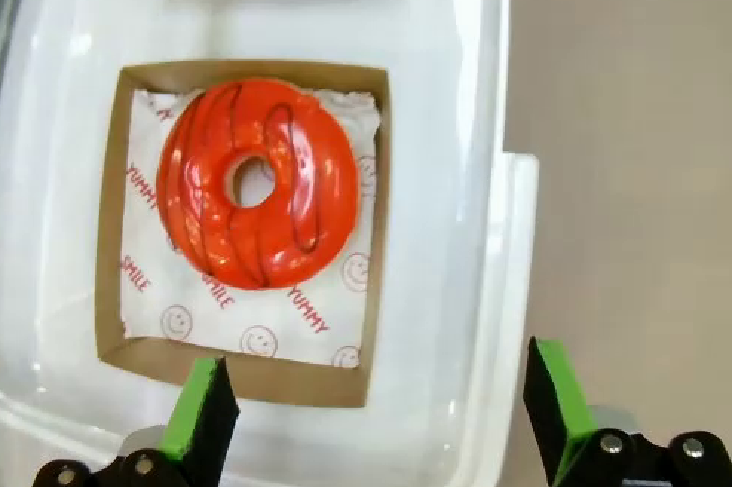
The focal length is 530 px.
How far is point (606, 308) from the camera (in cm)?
23.5
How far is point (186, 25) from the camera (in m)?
0.27
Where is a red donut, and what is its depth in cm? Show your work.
Position in the image: (272, 244)
Edge pixels: (251, 79), (262, 286)
Span in the image = sqrt((262 - 251)**2 + (286 - 79)**2) = 207 px
Real span ~ 8.8 cm
Depth = focal length * real span / span in the image = 530 * 8.8 / 207 = 22.5 cm
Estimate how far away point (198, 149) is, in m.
0.22
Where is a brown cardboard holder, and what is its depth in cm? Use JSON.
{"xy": [259, 377], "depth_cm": 23.5}
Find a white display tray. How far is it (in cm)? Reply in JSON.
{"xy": [401, 466], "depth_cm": 24.3}
